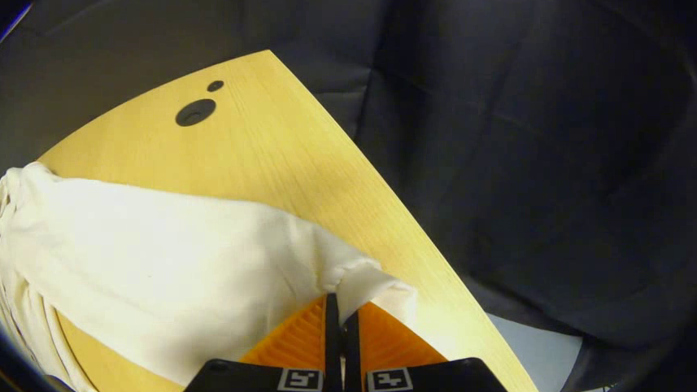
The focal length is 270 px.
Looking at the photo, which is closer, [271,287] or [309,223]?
[271,287]

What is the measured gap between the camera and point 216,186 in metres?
0.213

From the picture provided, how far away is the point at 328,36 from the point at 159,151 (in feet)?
1.316

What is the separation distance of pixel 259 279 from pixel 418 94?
466 mm

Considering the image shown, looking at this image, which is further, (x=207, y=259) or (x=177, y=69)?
(x=177, y=69)

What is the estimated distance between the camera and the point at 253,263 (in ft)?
0.544

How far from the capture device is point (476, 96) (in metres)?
0.375

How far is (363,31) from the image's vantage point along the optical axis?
0.443 meters

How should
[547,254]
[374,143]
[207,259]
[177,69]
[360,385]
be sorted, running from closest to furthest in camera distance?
1. [360,385]
2. [207,259]
3. [177,69]
4. [547,254]
5. [374,143]

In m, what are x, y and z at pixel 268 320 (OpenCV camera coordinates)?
(-0.050, 0.090, 0.143)

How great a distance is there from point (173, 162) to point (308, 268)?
194 mm

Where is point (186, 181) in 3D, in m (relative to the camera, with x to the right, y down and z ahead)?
(-0.153, -0.015, 0.213)

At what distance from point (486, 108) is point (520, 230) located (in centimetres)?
27.8

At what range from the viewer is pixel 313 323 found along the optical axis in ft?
0.352

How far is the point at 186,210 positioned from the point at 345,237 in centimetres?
13.2

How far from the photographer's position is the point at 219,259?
0.165 metres

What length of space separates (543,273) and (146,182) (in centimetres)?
71.8

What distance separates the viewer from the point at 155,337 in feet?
0.395

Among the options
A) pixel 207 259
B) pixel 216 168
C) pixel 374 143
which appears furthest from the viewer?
pixel 374 143

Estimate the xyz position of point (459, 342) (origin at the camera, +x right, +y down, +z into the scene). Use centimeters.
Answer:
(7.9, 11.6, 14.3)

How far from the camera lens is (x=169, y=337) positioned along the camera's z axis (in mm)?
124

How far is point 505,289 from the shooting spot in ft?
1.819

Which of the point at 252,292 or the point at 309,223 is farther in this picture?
the point at 309,223
